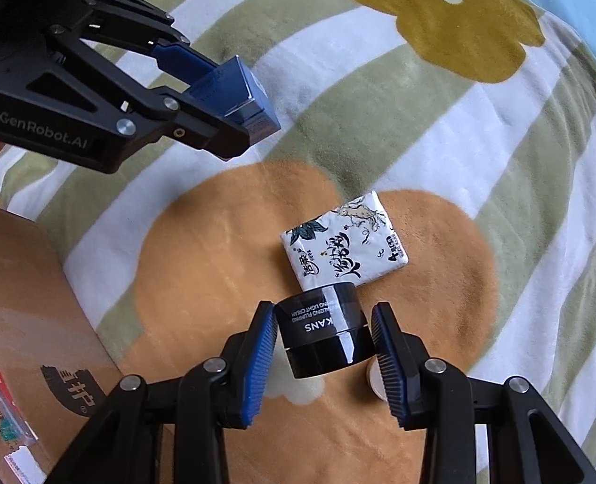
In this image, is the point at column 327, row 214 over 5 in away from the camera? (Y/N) Y
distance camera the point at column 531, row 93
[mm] Approx. 186 mm
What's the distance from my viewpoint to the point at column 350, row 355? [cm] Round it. Approx. 10 cm
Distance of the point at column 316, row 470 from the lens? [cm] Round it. Approx. 14 cm
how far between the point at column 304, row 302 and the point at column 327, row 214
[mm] Approx. 72 mm
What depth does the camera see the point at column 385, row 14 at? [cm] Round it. Approx. 21 cm
